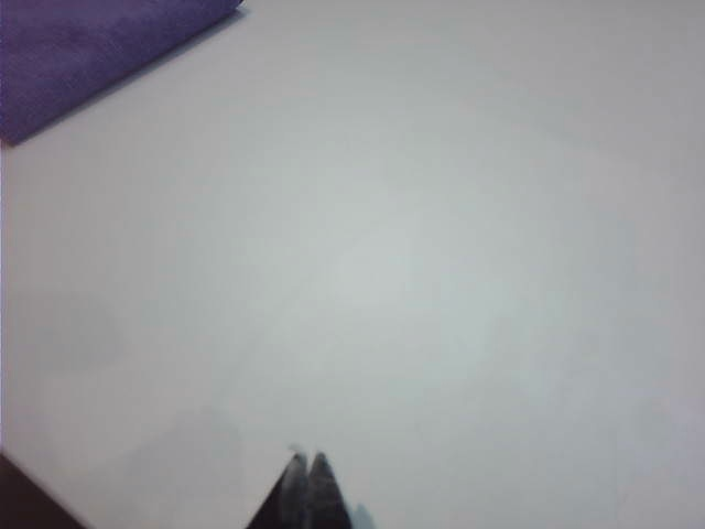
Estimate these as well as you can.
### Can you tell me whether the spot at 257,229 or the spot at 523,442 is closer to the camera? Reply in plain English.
That's the spot at 523,442.

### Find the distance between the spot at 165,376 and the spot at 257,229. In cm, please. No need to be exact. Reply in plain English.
approx 7 centimeters

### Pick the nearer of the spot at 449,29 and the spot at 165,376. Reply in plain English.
It looks like the spot at 165,376 is nearer.

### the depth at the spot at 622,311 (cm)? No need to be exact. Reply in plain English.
That's 18 centimeters.

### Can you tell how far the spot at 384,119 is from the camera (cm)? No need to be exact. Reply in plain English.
It's roughly 24 centimeters from the lens.

